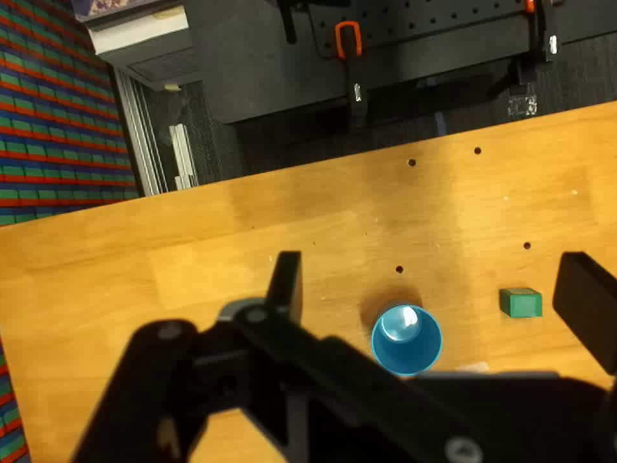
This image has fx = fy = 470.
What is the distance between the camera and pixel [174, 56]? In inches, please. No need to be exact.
45 in or so.
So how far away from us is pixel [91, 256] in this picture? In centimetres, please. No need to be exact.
I'd estimate 63 cm.
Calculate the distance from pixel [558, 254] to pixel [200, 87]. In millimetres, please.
About 1052 mm apart.
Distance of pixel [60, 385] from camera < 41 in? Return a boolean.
True
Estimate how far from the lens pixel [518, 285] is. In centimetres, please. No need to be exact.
Estimated at 56 cm.
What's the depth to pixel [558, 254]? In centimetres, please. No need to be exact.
Depth: 56 cm.
